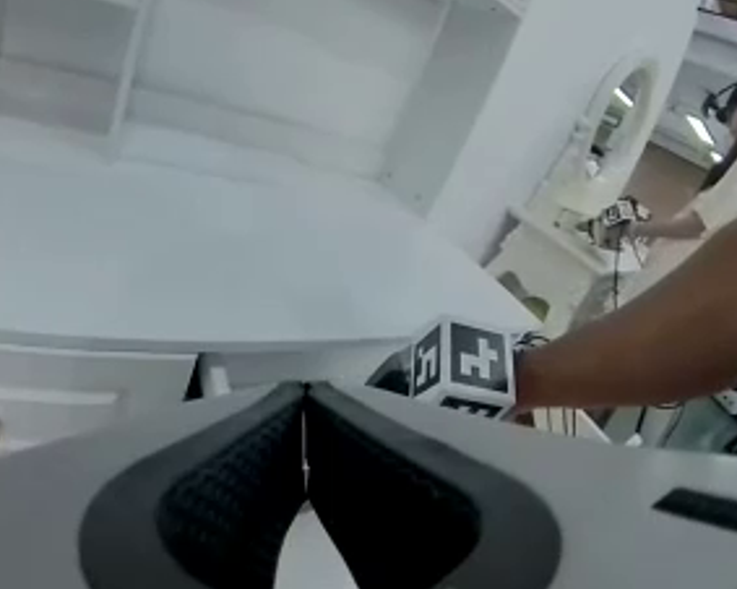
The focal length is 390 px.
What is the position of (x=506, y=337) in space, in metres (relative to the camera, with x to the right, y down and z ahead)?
(0.118, 0.039, 0.346)

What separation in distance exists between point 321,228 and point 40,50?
0.631m

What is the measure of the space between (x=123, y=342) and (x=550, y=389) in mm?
359

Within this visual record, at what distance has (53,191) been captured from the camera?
15.03 inches

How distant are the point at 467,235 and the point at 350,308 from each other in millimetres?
1064

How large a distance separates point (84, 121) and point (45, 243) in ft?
1.255

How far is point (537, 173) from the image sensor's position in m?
1.465

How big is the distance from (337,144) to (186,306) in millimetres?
688

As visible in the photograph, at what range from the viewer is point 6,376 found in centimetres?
26.3

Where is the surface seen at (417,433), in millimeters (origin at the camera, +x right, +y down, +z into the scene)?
(11, 31, 90)

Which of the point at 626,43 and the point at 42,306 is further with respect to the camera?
the point at 626,43

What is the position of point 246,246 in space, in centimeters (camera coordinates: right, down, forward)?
(-16.3, -6.1, 51.0)

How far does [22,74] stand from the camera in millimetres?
473

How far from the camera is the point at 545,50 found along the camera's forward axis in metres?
1.067

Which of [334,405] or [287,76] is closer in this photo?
[334,405]

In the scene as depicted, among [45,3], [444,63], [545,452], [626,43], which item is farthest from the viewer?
[626,43]

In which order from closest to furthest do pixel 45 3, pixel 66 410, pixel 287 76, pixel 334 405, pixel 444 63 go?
pixel 334 405 < pixel 66 410 < pixel 45 3 < pixel 287 76 < pixel 444 63

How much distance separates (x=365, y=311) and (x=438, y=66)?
68.7cm

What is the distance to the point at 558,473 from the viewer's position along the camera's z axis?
74mm

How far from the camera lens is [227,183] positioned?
2.064 feet

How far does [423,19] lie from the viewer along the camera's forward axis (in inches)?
31.82

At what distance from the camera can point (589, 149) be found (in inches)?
60.20

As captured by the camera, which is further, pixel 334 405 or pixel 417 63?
pixel 417 63
